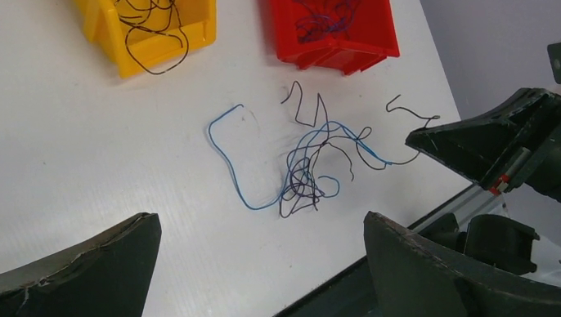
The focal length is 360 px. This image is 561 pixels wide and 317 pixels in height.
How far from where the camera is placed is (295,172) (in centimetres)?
46.4

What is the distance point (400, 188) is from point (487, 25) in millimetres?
389

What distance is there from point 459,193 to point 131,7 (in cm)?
62.1

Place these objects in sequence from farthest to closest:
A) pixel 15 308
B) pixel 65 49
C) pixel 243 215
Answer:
pixel 243 215 → pixel 65 49 → pixel 15 308

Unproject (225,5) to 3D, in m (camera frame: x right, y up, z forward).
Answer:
(-0.071, 0.194, 0.456)

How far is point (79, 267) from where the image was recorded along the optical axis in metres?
0.084

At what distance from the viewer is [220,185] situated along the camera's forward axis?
0.399 meters

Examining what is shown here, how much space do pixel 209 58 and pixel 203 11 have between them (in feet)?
0.196

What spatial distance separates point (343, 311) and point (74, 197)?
35.1 cm

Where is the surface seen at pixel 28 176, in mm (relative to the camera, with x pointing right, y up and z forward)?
(-220, -16, 295)

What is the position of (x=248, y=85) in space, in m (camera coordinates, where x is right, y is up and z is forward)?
(-0.041, 0.091, 0.450)

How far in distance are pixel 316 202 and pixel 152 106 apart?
0.780 feet

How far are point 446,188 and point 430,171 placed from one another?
0.168ft

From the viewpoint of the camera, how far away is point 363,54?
1.617 ft

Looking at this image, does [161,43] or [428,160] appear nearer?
[161,43]

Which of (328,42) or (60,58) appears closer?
(60,58)

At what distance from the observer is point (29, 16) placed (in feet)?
1.061

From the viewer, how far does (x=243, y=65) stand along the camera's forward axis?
45.2cm

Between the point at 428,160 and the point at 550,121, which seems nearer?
the point at 550,121

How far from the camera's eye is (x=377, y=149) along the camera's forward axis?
567 millimetres

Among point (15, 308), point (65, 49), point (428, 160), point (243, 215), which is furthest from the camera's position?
point (428, 160)

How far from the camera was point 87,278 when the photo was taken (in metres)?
0.087

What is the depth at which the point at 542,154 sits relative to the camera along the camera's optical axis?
0.319 metres
